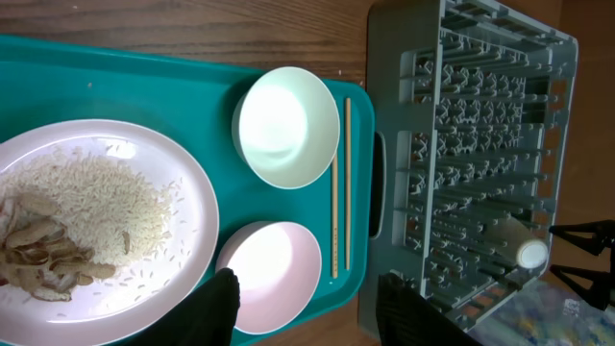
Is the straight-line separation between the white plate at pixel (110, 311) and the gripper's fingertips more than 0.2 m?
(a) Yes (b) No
(a) Yes
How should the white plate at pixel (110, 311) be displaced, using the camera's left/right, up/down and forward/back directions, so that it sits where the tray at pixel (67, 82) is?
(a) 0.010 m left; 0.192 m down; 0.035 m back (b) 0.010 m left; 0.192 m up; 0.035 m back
(b) 0.010 m left; 0.192 m up; 0.035 m back
